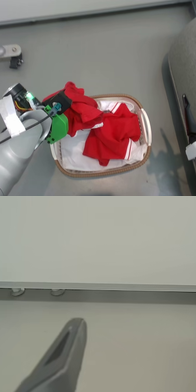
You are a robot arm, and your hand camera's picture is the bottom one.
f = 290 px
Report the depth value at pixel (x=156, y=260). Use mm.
approximately 640 mm
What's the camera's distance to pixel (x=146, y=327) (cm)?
approximately 68.0 cm
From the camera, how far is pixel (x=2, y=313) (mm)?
approximately 782 mm
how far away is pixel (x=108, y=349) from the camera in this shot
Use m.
approximately 0.644 m
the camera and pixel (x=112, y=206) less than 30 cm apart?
no
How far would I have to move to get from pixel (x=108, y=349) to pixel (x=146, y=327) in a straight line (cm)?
approximately 11.0 cm
